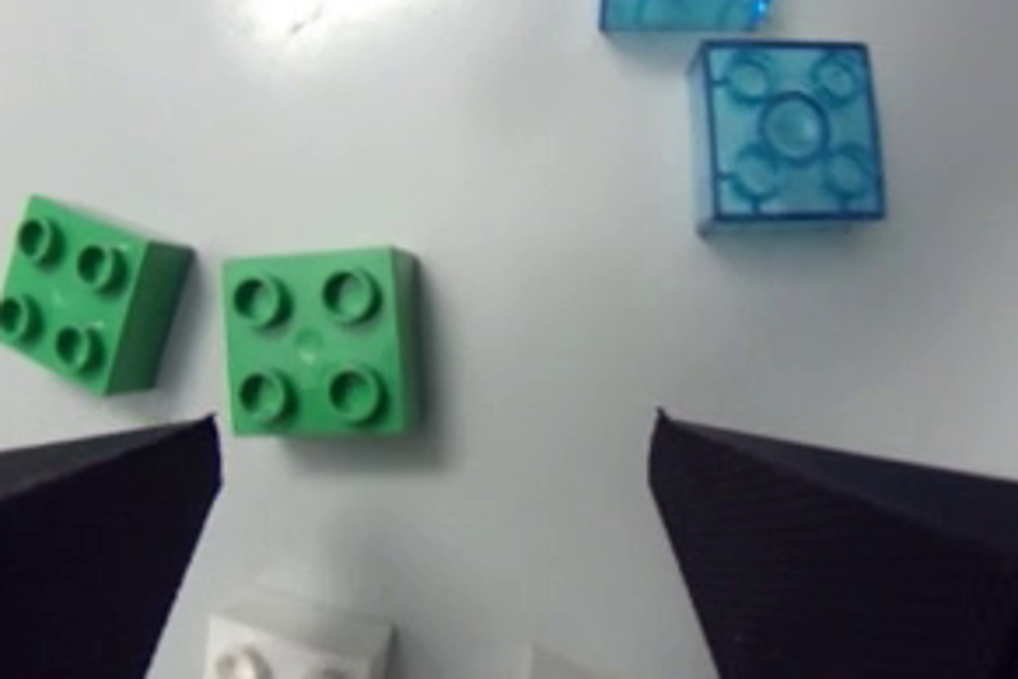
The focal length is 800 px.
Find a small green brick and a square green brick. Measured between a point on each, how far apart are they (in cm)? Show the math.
Small green brick: at (96, 278), depth ≈ 14.1 cm
Square green brick: at (320, 309), depth ≈ 13.1 cm
Gap in the image plane ≈ 4.5 cm
Depth gap = 14.1 − 13.1 = 1.0 cm
Distance = √(gap in the image plane² + depth gap²) = √(4.5² + 1.0²) = 4.6 cm
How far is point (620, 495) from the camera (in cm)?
13.8
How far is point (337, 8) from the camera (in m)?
0.16
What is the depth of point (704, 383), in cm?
13.8
